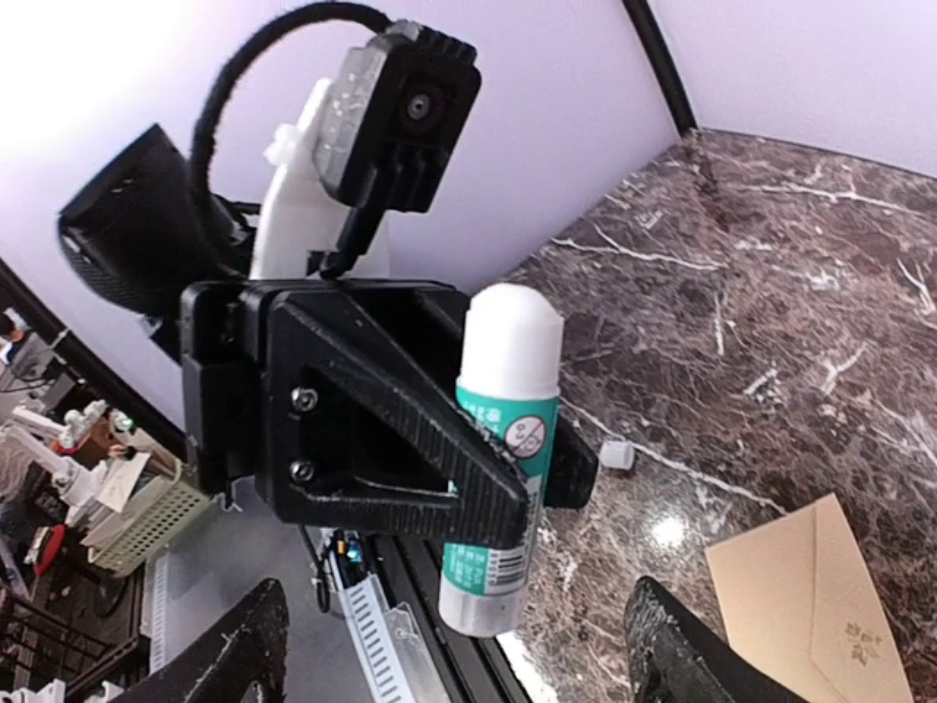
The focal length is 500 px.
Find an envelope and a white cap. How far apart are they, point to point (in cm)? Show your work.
Envelope: pixel (795, 589), depth ≈ 26.2 cm
White cap: pixel (513, 347), depth ≈ 10.2 cm
Difference across the image ≈ 27.4 cm
Depth difference = 26.2 - 10.2 = 16.0 cm
Total distance = √(difference across the image² + depth difference²) = √(27.4² + 16.0²) = 31.7 cm
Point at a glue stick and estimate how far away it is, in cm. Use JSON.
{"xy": [508, 380], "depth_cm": 10.3}
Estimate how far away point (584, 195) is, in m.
0.787
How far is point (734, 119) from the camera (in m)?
0.685
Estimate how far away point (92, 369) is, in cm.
58.4
